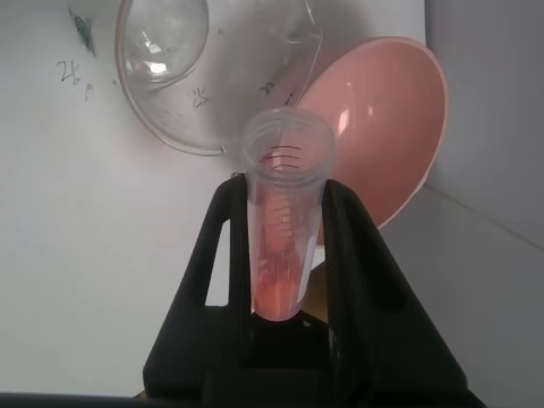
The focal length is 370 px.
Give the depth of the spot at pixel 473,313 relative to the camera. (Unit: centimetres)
Somewhere near 52.4 centimetres.
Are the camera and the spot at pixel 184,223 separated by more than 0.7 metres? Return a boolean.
False
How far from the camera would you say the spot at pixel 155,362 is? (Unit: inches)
That's 2.6 inches.
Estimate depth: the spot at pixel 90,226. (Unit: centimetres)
Somewhere near 25.2 centimetres.
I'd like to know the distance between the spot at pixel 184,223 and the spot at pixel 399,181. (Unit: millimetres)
The distance is about 180 millimetres.
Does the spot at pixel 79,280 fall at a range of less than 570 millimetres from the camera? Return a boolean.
True
